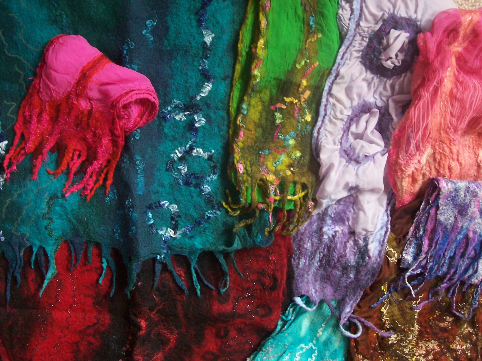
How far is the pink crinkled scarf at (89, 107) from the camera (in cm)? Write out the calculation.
Opposite edges: (68, 34), (6, 178)
Real size ≈ 35.2 cm
Apparent size = sqrt((68 - 6)^2 + (178 - 34)^2) = 157 px
Focal length ≈ 580 px
Distance from the camera = focal length * real size / apparent size = 580 * 35.2 / 157 = 130.0 cm
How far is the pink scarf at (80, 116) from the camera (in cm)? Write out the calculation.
Opposite edges: (68, 35), (6, 179)
Real size ≈ 35.3 cm
Apparent size = sqrt((68 - 6)^2 + (179 - 35)^2) = 157 px
Distance from the camera = focal length * real size / apparent size = 580 * 35.3 / 157 = 130.4 cm
